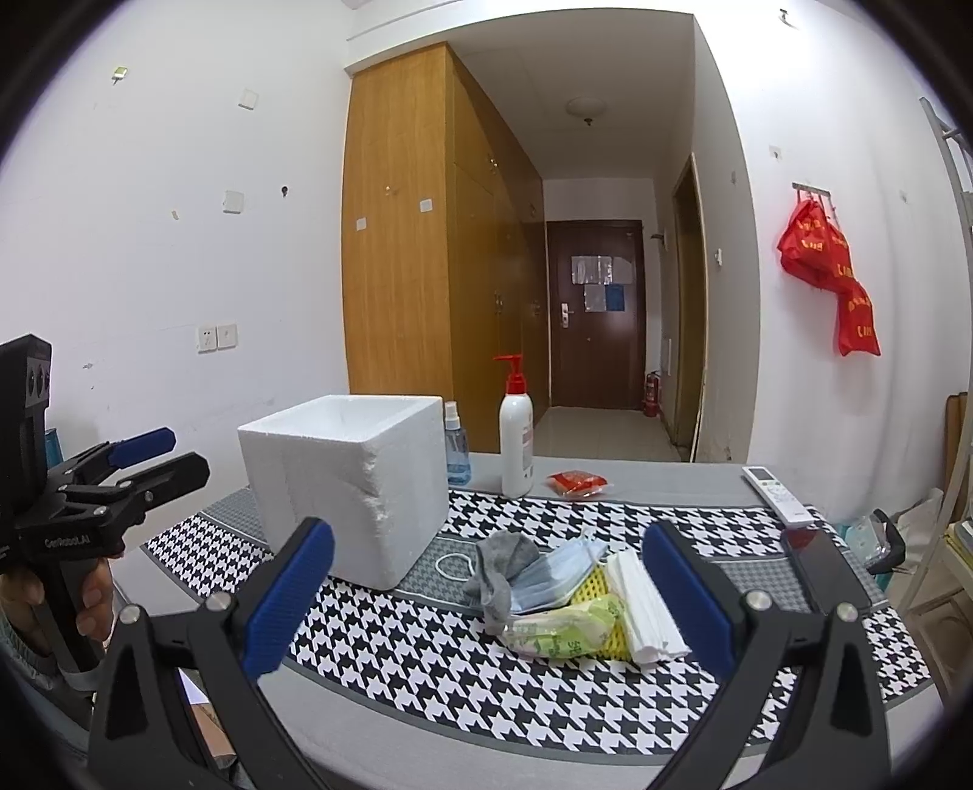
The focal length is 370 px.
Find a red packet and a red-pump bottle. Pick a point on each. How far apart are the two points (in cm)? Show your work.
Red packet: pixel (576, 482), depth ≈ 50.8 cm
Red-pump bottle: pixel (515, 438), depth ≈ 50.2 cm
Difference across the image ≈ 10.8 cm
Depth difference = 50.8 − 50.2 = 0.6 cm
Distance = √(difference across the image² + depth difference²) = √(10.8² + 0.6²) = 10.8 cm
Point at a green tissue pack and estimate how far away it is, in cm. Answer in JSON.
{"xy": [565, 626], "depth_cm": 23.8}
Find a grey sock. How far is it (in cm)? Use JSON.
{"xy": [501, 568], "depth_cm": 29.8}
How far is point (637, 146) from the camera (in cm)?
243.2
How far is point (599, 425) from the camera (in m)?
3.375
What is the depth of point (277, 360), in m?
1.356
